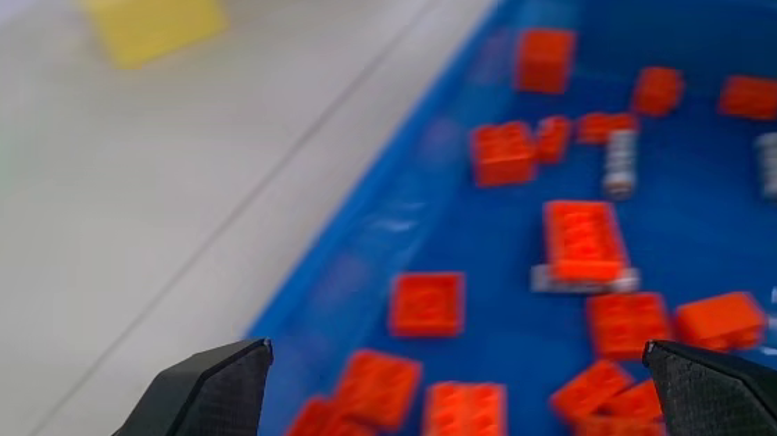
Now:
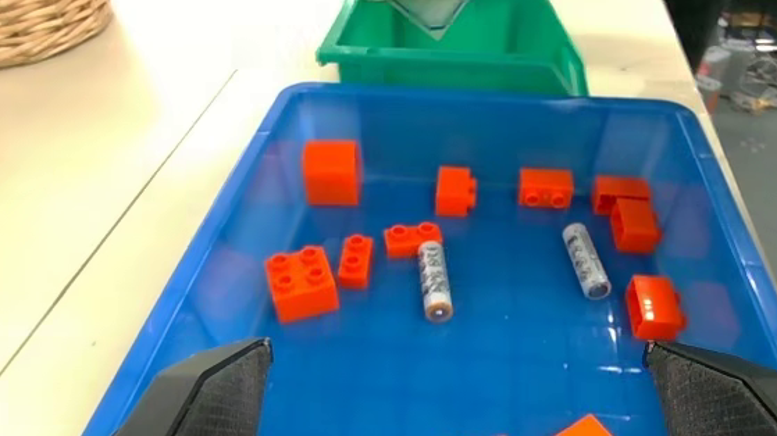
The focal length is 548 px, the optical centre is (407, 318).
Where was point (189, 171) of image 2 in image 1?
[418, 51]
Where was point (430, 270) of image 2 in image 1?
[621, 153]
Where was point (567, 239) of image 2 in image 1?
[760, 146]
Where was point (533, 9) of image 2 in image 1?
out of view
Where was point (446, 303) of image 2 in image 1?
[630, 183]
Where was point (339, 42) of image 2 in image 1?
out of view
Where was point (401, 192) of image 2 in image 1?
[605, 87]
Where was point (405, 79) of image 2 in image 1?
out of view
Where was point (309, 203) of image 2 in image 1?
[518, 87]
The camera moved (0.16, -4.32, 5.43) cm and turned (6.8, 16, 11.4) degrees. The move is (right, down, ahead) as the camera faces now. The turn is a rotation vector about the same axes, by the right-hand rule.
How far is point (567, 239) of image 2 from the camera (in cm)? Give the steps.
In image 1: (760, 146)
Lens distortion: too large to triangulate
Depth ≈ 29.3 cm
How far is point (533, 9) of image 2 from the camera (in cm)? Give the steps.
In image 1: out of view, so can't triangulate
Depth ≈ 38.7 cm
